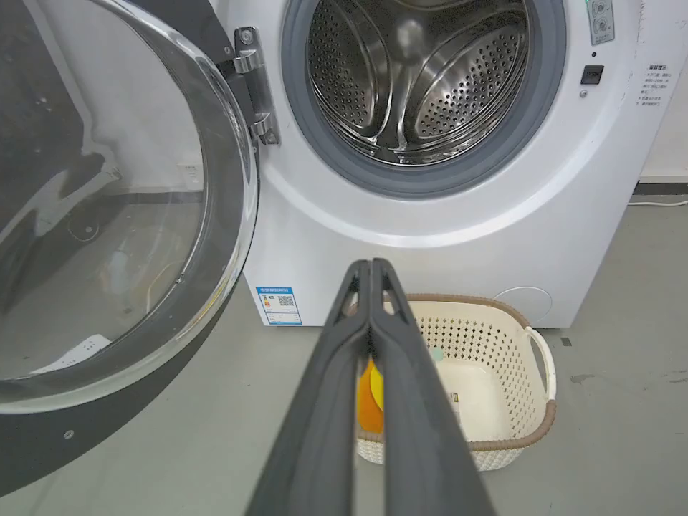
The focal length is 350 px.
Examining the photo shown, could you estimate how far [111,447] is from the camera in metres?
0.621

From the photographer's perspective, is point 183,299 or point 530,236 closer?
point 183,299

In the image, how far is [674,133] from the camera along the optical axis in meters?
0.858

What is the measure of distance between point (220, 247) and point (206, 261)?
2.8 centimetres

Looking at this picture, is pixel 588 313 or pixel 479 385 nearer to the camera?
pixel 479 385

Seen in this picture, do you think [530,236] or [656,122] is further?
[530,236]

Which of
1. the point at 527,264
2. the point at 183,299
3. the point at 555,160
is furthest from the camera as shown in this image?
the point at 527,264

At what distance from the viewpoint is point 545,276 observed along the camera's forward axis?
0.559 m

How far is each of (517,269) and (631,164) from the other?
8.72 inches

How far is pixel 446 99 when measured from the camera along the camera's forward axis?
745 mm

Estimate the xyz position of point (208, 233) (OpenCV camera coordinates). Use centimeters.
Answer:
(-14.6, -2.6, 39.1)

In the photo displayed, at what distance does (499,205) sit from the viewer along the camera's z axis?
502mm

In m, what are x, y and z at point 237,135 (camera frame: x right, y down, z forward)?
(-0.092, -0.106, 0.309)

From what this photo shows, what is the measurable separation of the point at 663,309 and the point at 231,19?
3.085ft

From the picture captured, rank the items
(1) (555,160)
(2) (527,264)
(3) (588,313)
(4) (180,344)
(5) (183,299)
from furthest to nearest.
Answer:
1. (3) (588,313)
2. (2) (527,264)
3. (1) (555,160)
4. (5) (183,299)
5. (4) (180,344)

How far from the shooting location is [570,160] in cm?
44.2

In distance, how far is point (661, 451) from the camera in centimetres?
48.0

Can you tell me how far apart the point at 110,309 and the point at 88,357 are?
0.169 ft

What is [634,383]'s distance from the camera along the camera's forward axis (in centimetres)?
56.7

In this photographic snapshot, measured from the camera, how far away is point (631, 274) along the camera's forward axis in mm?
758

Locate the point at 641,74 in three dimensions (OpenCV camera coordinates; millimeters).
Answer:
(338, -211, 351)

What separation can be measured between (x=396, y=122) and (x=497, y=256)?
429 mm

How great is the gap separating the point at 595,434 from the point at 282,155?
654 mm
